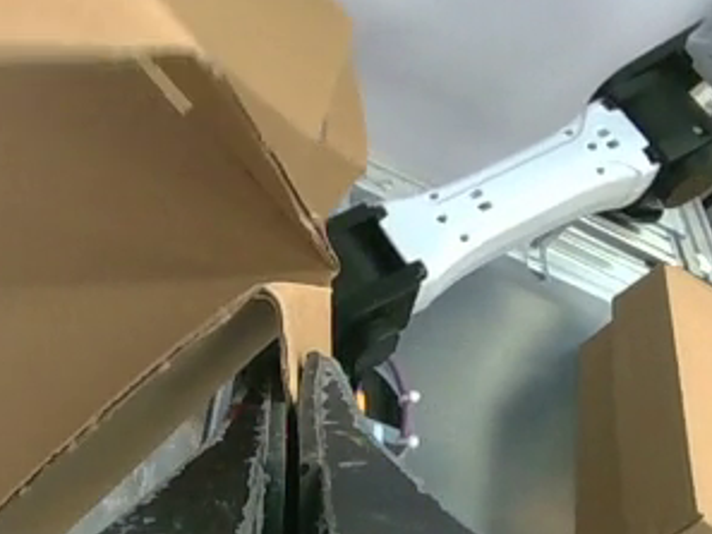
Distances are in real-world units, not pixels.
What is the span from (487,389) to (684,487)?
0.624 ft

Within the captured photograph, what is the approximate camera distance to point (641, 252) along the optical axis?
1.058 m

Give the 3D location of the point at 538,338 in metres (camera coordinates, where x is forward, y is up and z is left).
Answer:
(0.859, -0.064, -0.163)

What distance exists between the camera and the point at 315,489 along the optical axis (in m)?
0.090

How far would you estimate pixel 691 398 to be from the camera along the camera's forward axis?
0.678 m

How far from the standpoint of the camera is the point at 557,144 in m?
0.621

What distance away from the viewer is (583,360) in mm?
828

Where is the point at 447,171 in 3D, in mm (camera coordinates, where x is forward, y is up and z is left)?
(918, 93, -87)

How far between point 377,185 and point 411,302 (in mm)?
331

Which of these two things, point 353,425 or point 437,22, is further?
point 437,22

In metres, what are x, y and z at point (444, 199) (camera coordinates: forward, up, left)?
(0.592, 0.042, -0.055)

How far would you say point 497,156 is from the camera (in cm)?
90.3

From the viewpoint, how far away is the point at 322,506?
8.6cm

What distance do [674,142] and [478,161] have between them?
0.981ft

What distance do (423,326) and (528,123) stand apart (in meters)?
0.229

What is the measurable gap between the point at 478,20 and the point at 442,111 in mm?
95

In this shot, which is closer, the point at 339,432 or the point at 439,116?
the point at 339,432

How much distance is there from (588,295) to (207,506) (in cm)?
89.8

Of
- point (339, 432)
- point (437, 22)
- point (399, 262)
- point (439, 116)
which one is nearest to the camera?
point (339, 432)

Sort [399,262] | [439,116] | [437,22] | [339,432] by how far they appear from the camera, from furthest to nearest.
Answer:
[439,116] → [437,22] → [399,262] → [339,432]

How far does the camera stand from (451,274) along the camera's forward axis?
0.586 m

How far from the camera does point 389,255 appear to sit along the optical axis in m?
0.568
